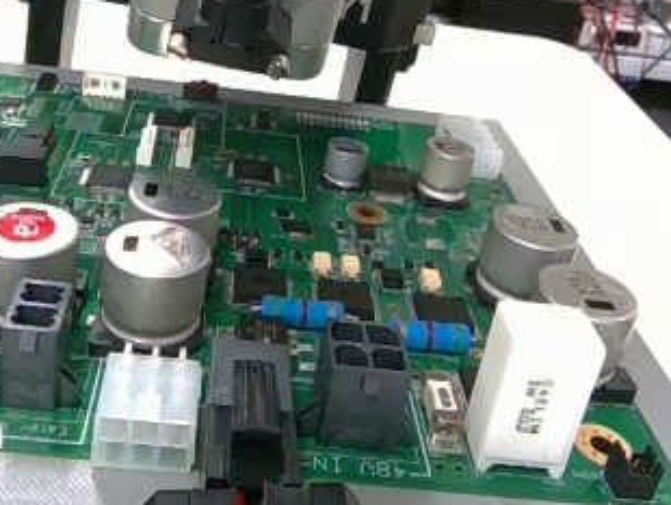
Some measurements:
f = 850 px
Input: Give your best guess for how wide the white block is. Measure in mm. Reply in plain English.
Output: My estimate is 15 mm.
Input: Give your best guess for how wide the white connector is. Measure in mm. Reply in plain English.
Output: My estimate is 14 mm.
Input: In this picture, how far from the camera is the board? Measure in mm. Reply in plain English.
Output: Estimated at 164 mm.
Input: How much distance separates the camera from the white block? Measure in mm. Reply in plain English.
Output: The depth is 113 mm.
Input: Estimate, in the real 3D scene, the distance from the white block seen at (535, 384) to the board seen at (280, 272). Measure in mm. Reply in plain English.
Output: Somewhere around 61 mm.
Input: Say the depth of the white connector. Measure in mm. Reply in plain English.
Output: Roughly 113 mm from the viewpoint.
